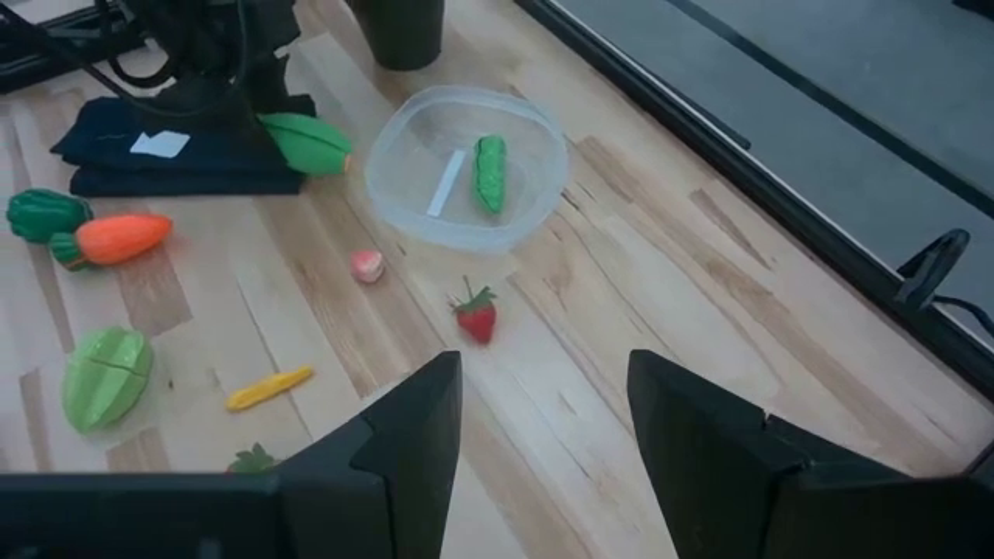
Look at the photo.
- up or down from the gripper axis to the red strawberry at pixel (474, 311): down
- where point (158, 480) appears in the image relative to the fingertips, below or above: below
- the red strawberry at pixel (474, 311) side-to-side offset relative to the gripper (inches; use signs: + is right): -1.2
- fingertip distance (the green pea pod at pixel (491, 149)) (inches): 15.6
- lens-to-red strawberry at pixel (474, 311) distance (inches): 15.9
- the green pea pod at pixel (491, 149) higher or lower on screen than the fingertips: higher
